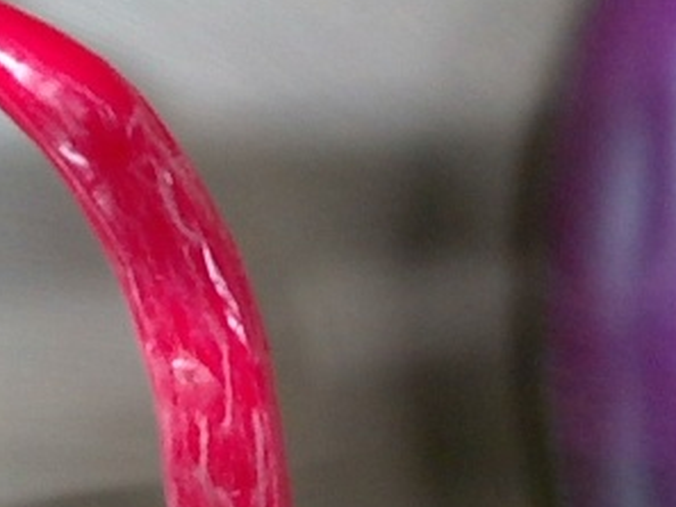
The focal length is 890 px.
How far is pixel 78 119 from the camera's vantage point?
123 mm

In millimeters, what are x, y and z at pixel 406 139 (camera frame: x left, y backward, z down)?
(-13, -171, -22)

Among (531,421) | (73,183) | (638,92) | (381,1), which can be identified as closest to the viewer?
(73,183)

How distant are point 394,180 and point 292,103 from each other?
0.025 meters

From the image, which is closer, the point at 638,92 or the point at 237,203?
the point at 638,92

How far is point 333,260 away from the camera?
0.173m

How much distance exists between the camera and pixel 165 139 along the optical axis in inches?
5.03

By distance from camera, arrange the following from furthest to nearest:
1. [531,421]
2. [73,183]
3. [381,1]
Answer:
[531,421], [381,1], [73,183]

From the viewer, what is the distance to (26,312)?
16.6 cm

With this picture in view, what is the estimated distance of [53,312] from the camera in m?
0.166

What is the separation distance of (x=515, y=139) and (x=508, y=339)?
41mm

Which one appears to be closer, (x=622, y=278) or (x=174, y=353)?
(x=174, y=353)

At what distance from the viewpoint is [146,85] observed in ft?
0.530

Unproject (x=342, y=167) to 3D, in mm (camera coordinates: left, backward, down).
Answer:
(-1, -170, -17)

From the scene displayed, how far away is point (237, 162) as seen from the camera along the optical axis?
16.7 cm

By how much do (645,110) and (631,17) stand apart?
0.64 inches

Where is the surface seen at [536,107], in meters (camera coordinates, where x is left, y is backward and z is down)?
(-0.038, -0.174, -0.028)

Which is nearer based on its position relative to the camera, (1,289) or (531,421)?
(1,289)

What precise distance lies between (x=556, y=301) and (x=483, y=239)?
0.076ft

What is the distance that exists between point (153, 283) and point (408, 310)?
0.065 m

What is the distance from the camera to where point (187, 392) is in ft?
0.423

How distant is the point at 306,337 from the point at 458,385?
3.3 cm

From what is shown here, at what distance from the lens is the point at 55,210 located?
163 mm
